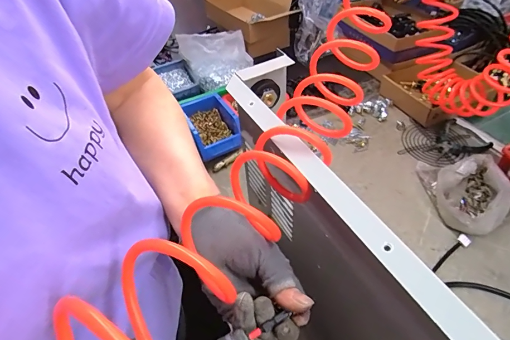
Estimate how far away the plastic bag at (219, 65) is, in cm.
82.0
